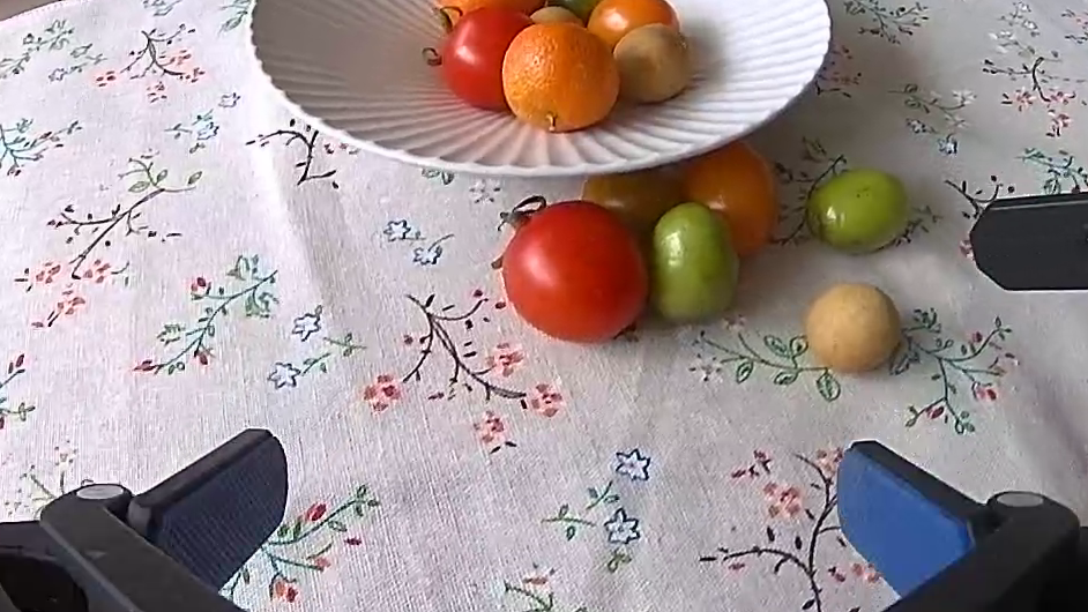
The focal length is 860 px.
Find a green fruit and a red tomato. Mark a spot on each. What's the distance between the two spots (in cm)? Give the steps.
Green fruit: pixel (693, 254), depth ≈ 22.6 cm
Red tomato: pixel (572, 260), depth ≈ 22.1 cm
Gap in the image plane ≈ 3.2 cm
Depth gap = 22.6 − 22.1 = 0.5 cm
Total distance = √(gap in the image plane² + depth gap²) = √(3.2² + 0.5²) = 3.2 cm
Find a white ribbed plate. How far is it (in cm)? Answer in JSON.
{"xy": [347, 20], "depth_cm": 30.3}
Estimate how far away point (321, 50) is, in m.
0.282
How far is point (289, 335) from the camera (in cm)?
23.5
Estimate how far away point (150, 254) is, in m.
0.255
